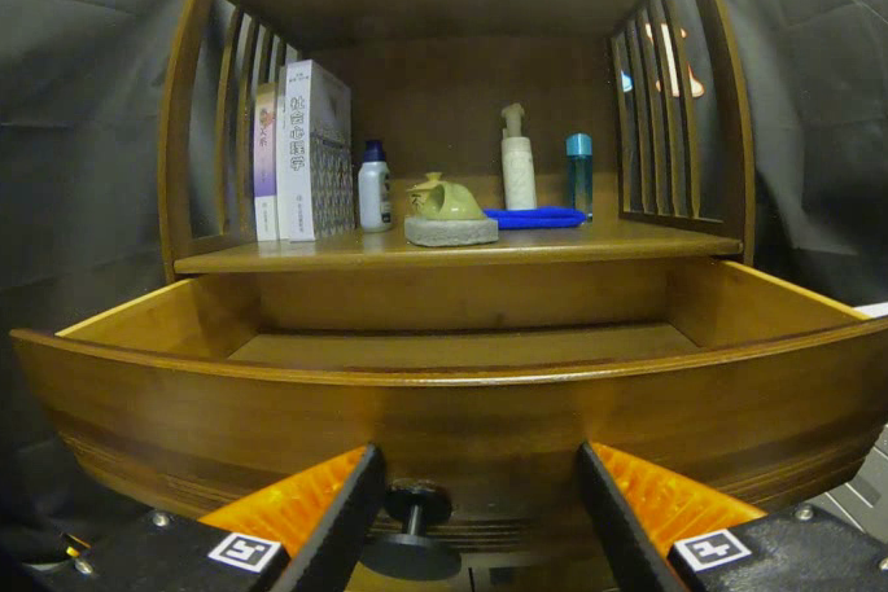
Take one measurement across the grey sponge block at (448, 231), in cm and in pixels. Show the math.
Physical size ~ 7.9 cm
Opposite edges: (404, 231), (496, 233)
Size in the image = sqrt((496 - 404)**2 + (233 - 231)**2) = 92 px
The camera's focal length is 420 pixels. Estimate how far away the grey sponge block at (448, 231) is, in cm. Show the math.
Distance = focal length * physical size / size in the image = 420 * 7.9 / 92 = 36.1 cm
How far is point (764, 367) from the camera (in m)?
0.138
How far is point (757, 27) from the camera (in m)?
0.846
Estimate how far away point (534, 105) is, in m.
0.636
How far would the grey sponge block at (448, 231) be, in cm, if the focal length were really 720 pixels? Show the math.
Distance = focal length * physical size / size in the image = 720 * 7.9 / 92 = 61.8 cm
